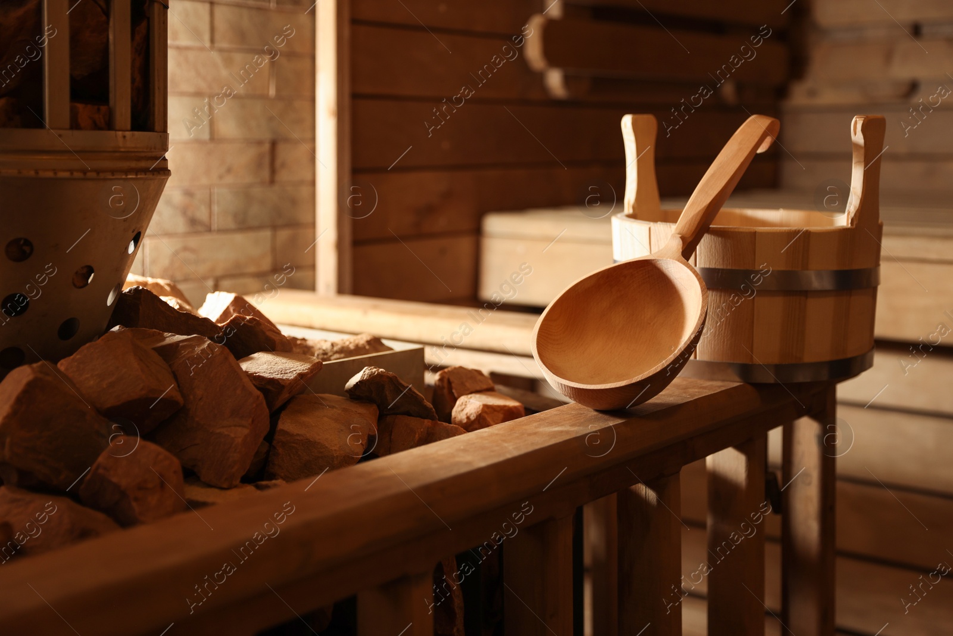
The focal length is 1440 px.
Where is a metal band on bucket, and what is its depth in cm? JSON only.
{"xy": [781, 370], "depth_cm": 132.8}
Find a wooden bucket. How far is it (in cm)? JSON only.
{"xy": [772, 270], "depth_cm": 128.5}
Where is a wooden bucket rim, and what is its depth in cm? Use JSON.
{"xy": [744, 227], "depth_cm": 132.8}
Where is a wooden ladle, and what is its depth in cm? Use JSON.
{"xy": [641, 300], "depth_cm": 127.7}
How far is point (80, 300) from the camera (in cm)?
120.6
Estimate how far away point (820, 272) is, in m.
1.291
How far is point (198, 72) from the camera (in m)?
1.898
